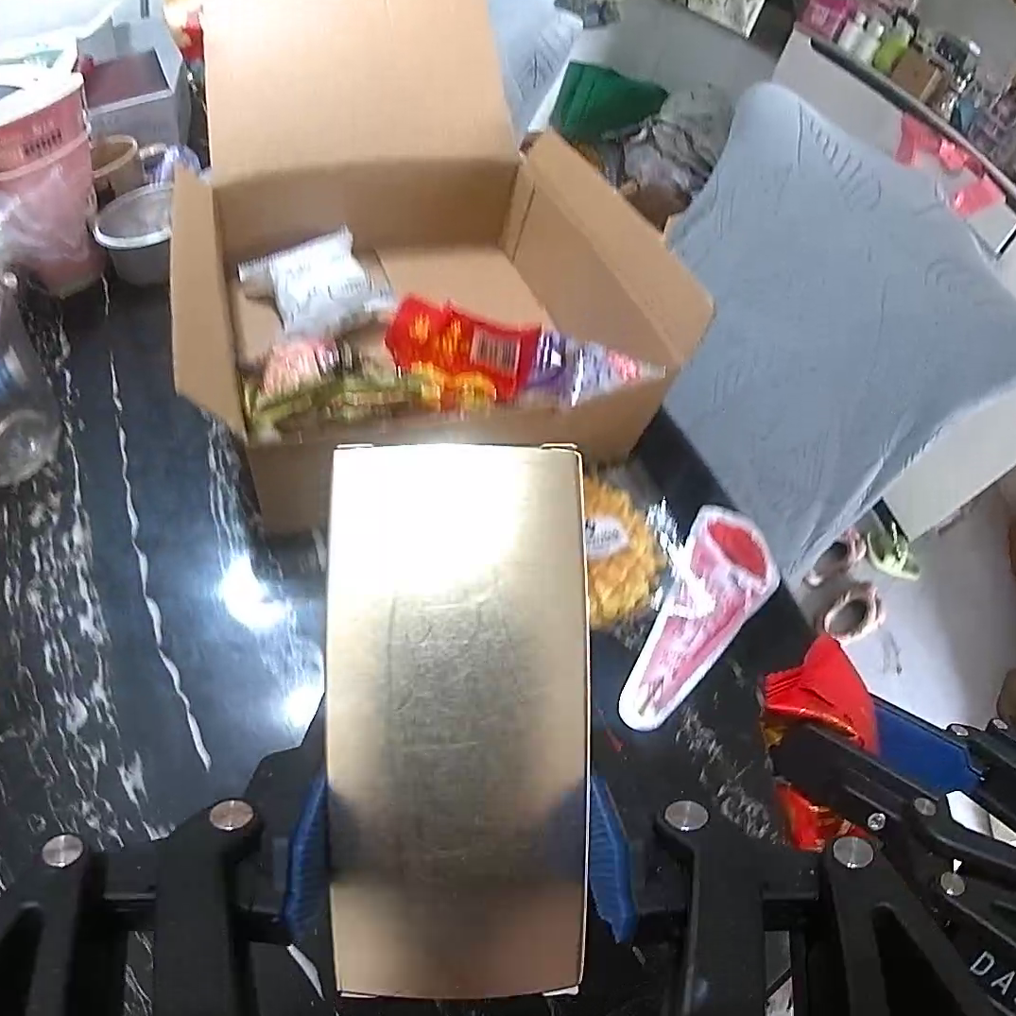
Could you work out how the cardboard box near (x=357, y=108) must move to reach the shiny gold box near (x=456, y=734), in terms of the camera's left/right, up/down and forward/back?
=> right by 6.8 cm, down by 34.5 cm, back by 23.1 cm
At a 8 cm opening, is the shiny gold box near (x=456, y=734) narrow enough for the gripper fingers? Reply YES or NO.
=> YES
